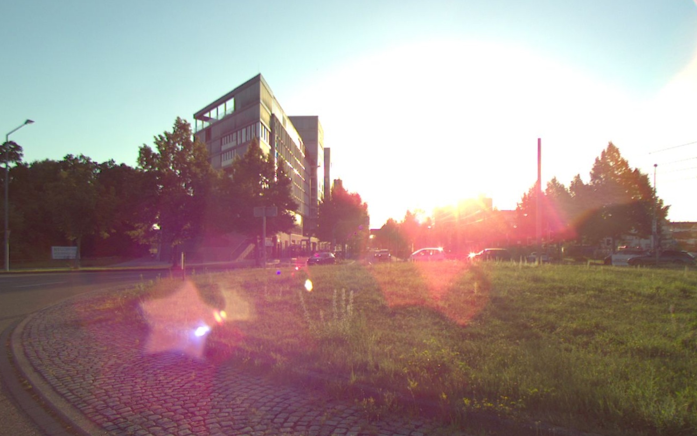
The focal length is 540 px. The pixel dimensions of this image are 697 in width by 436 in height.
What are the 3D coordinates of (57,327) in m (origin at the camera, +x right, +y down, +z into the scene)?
(-5.08, 1.85, 9.15)

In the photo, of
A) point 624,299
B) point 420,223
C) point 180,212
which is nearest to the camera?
point 624,299

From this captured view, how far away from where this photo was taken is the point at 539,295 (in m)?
11.3

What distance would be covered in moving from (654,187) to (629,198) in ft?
24.7

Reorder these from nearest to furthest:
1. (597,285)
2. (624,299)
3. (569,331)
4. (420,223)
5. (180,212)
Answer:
(569,331) < (624,299) < (597,285) < (180,212) < (420,223)

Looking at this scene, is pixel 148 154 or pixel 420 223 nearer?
pixel 148 154

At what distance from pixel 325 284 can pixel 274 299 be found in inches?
178

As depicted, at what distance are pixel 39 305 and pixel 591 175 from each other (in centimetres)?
7120

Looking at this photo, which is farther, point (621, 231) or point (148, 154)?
point (621, 231)

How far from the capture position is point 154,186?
4587 cm

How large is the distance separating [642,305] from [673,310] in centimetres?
56

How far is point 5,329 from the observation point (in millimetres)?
9521

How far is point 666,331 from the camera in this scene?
23.2 feet

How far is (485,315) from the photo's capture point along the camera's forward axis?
891 cm

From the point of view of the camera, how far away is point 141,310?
1047 cm

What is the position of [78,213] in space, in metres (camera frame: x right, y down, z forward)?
(-21.31, -0.36, 41.87)

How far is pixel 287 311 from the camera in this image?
32.5 ft

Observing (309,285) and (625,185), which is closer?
(309,285)

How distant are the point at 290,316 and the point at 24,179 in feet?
247

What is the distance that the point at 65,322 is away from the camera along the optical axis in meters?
9.62

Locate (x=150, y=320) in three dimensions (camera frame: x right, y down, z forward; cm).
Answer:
(-334, 167, 889)

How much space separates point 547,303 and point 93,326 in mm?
8307

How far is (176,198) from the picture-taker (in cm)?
4464
